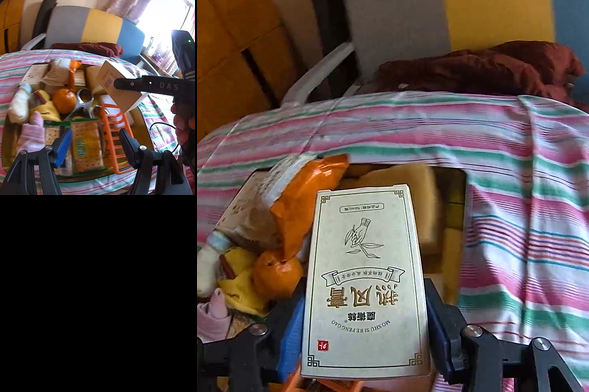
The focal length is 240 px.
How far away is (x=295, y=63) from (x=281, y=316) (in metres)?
1.420

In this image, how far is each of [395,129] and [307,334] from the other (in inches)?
11.98

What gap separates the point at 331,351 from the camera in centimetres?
7.7

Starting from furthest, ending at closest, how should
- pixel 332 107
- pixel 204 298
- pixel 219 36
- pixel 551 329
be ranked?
pixel 219 36 > pixel 332 107 > pixel 204 298 > pixel 551 329

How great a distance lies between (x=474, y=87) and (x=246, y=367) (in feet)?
1.953

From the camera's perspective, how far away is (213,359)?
4.9 centimetres

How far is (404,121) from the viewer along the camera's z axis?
35.2 centimetres

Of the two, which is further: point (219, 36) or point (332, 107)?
point (219, 36)

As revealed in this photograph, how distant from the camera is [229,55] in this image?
0.742 m

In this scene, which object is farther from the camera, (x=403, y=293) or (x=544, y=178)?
(x=544, y=178)

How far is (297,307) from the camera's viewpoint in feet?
0.271

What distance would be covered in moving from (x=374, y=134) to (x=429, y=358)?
30.9cm

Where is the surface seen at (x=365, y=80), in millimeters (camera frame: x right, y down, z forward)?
(-103, -484, 926)

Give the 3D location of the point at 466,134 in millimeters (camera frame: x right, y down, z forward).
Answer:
(97, -81, 304)

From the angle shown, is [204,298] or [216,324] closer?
[216,324]

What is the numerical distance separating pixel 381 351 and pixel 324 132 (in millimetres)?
362

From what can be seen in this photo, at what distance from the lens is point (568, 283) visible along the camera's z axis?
0.167 metres

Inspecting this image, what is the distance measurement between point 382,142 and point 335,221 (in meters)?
0.228

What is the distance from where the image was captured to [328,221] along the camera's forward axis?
115 millimetres

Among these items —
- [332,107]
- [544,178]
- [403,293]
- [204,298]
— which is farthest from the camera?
[332,107]

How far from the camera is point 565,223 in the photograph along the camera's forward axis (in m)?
0.201

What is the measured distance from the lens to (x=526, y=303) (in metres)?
0.170

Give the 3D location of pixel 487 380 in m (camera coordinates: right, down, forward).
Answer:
(0.029, 0.050, 0.050)
